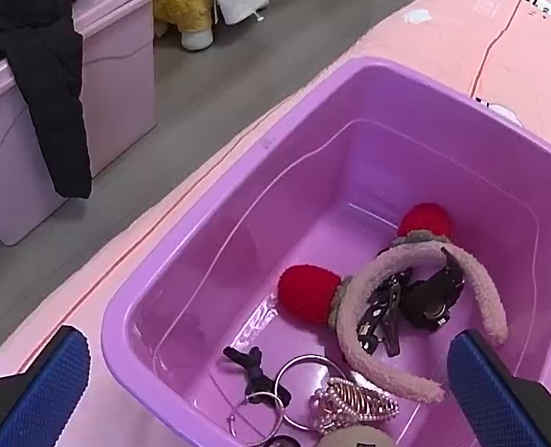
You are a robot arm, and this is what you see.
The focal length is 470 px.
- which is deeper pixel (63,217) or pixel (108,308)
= pixel (63,217)
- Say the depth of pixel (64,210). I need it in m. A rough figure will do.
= 1.13
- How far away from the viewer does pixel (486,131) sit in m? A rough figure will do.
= 0.39
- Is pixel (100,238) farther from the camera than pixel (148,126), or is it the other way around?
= pixel (148,126)
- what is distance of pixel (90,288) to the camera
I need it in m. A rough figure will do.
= 0.47
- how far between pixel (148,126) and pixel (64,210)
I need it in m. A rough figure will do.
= 0.35
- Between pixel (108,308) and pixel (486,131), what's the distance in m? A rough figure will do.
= 0.35
